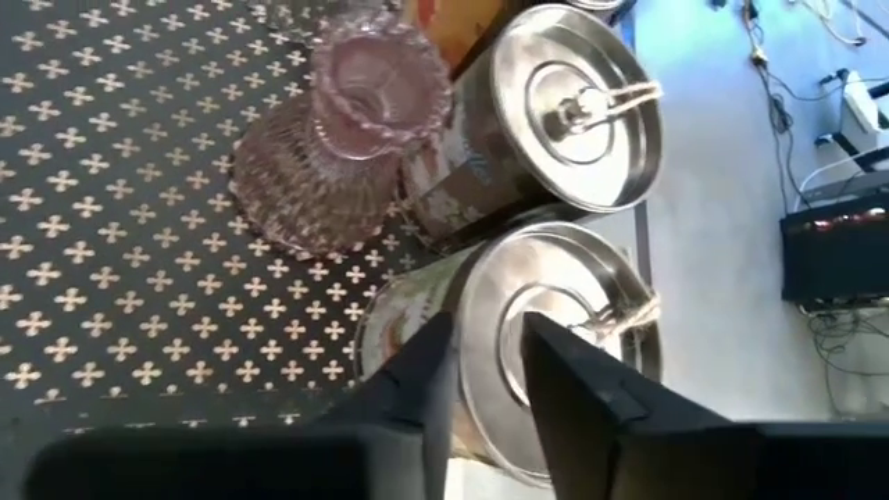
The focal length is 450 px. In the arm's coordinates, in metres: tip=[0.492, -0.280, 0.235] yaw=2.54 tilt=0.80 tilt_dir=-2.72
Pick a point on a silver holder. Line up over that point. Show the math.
Silver holder: pixel (497, 299)
Going straight down, the gripper lands at: (489, 330)
Offset right in the picture ≈ 0.002 m
Offset up in the picture ≈ 0.008 m
Picture right, in the arm's axes = (cos(yaw), sin(yaw)) = (cos(2.54), sin(2.54)) = (-0.824, 0.566)
Picture up, in the arm's axes = (-sin(yaw), cos(yaw)) = (-0.566, -0.824)
Move = offset right × picture right + offset up × picture up = 0.002 × (-0.824, 0.566) + 0.008 × (-0.566, -0.824) = (-0.006, -0.005) m
Goal = tip + move = (0.492, -0.280) + (-0.006, -0.005) = (0.486, -0.285) m
Length of the move = √((-0.006)² + (-0.005)²) = 0.008 m
Lined up to begin with (within 0.02 m)? 0.008 < 0.02, so yes
